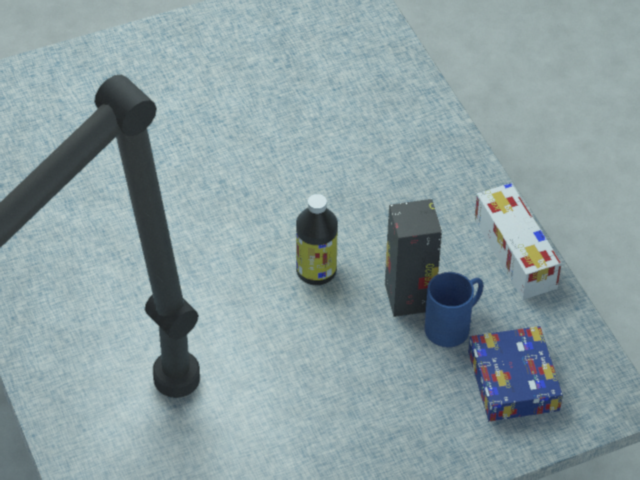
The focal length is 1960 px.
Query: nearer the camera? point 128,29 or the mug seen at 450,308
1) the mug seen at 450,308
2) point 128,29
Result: 1
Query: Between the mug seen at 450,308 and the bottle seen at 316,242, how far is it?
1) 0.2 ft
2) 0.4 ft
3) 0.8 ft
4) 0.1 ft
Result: 3
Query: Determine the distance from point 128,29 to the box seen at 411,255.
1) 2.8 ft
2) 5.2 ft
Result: 1
